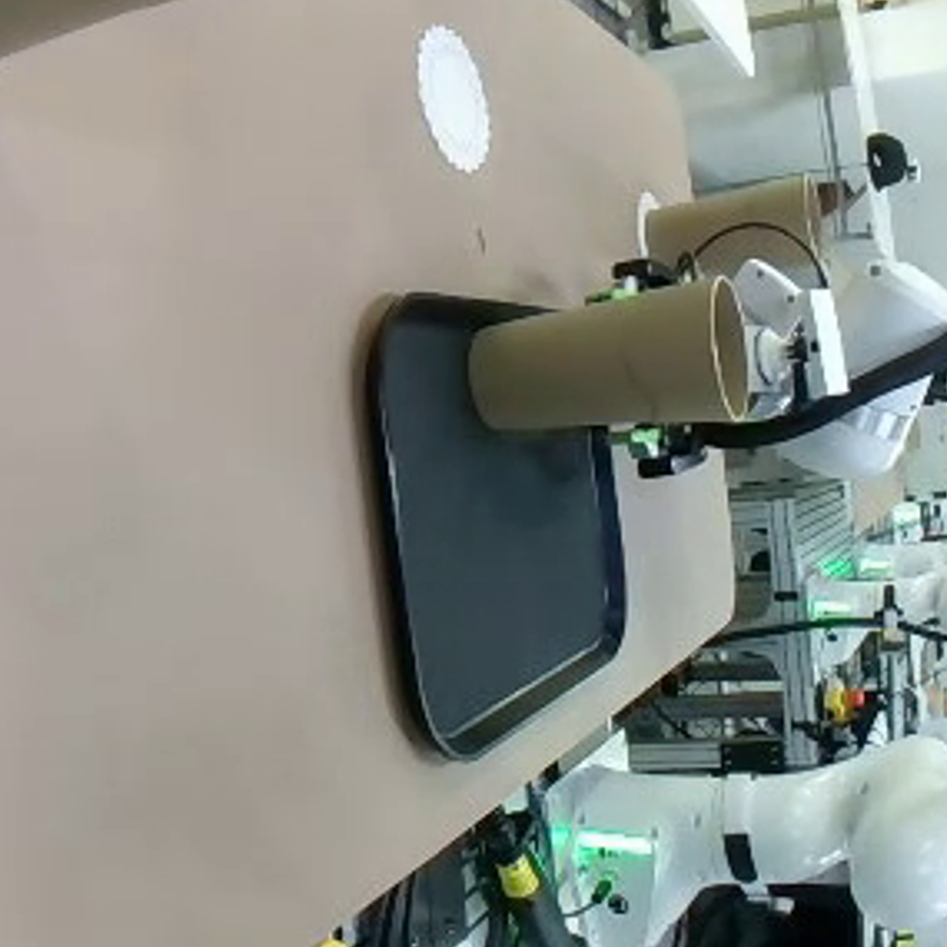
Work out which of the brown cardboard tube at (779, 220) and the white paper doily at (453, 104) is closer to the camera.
white paper doily
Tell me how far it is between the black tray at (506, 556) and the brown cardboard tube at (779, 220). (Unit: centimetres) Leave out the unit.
46.8
